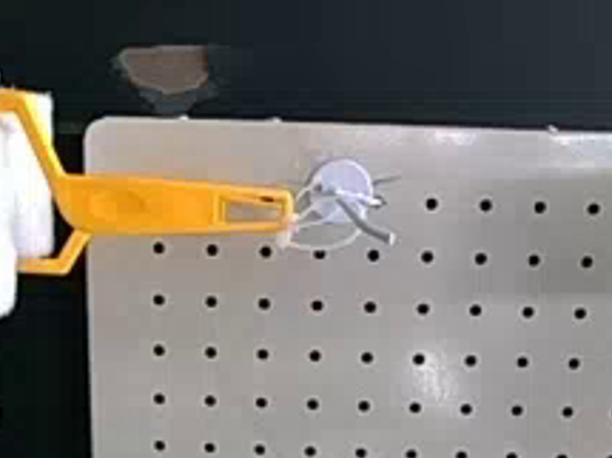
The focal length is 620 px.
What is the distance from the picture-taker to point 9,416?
1.274ft

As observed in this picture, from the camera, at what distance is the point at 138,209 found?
0.940ft

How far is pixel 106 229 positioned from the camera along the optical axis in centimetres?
28.6

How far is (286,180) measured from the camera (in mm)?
365

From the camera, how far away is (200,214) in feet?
0.932

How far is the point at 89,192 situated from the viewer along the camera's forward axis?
280 mm

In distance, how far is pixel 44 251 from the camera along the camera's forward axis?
0.843ft

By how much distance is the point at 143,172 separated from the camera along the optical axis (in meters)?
0.359

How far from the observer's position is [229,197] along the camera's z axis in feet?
0.941
